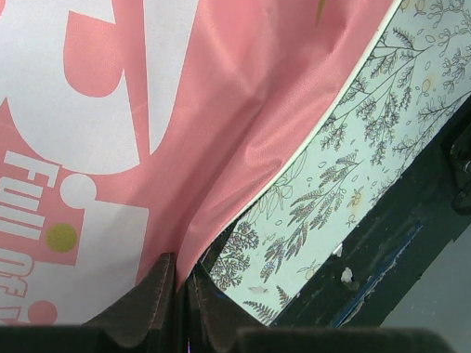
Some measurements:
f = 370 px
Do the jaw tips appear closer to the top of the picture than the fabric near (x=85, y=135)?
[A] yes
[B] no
[B]
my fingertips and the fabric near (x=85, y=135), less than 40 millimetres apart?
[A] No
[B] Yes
[A]
